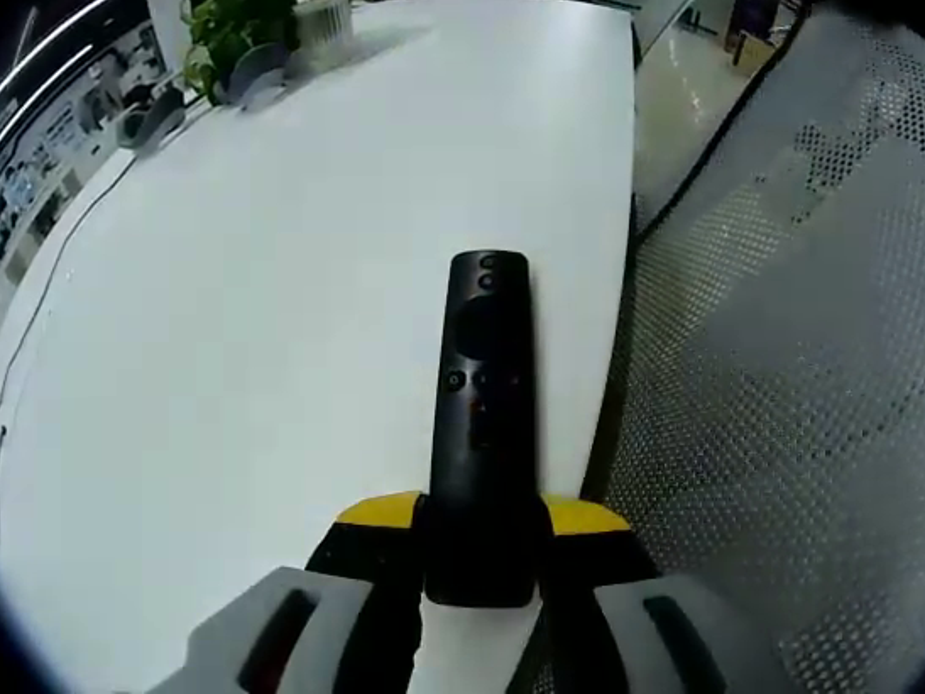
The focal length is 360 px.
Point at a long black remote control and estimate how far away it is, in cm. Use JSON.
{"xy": [484, 506], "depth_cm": 10.4}
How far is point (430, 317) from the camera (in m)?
0.168
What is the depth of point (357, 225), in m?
0.204
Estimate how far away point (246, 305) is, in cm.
17.5
